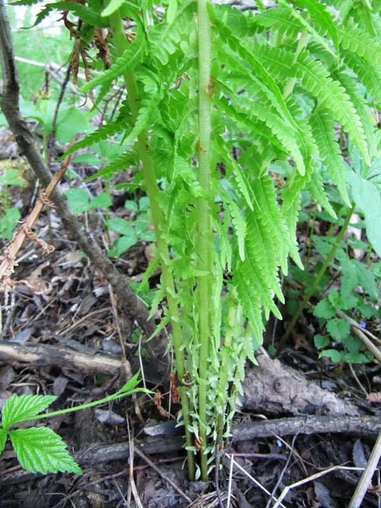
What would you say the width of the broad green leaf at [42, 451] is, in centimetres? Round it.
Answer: 3 centimetres
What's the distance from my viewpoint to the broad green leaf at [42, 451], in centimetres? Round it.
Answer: 32 centimetres
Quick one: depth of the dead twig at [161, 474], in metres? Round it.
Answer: 0.38 metres
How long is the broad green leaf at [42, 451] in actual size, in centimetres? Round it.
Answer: 5 centimetres
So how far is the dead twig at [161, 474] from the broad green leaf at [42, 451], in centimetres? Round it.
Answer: 11 centimetres
